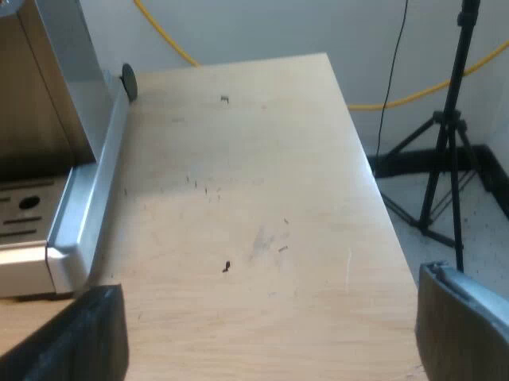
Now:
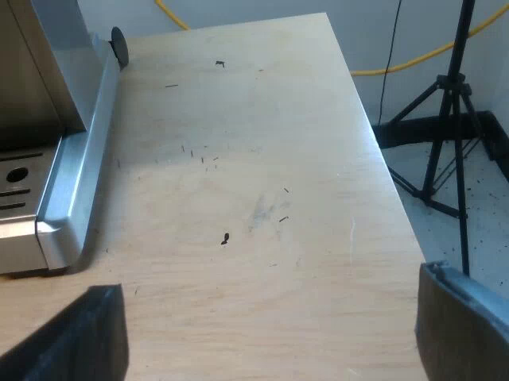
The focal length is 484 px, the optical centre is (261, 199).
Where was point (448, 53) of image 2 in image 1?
[444, 90]
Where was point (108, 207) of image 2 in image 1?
[114, 234]
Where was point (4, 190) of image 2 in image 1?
[16, 217]
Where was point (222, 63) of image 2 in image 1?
[226, 99]
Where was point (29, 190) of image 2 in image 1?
[40, 218]
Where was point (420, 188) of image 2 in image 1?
[417, 218]
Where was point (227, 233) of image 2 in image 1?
[228, 261]
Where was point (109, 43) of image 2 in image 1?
[120, 79]
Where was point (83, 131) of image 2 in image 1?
[93, 161]
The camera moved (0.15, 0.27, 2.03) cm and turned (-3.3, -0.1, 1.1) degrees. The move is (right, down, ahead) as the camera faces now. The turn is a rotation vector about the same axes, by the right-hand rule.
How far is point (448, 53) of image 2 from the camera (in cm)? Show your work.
Match in image 1: (444, 90)
Lens distortion: small
With the camera's turn undone = (444, 90) rotated by (3.3, 0.1, -1.1) degrees = (445, 57)
Parallax in y = 57 - 53 = 4 px, too small to triangulate
Depth by eye ≈ 135.9 cm
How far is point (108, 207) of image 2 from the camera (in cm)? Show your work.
Match in image 1: (114, 234)
Lens distortion: small
With the camera's turn undone = (114, 234) rotated by (3.3, 0.1, -1.1) degrees = (116, 209)
Parallax in x = 116 - 108 = 8 px, too small to triangulate
Depth by eye ≈ 47.1 cm
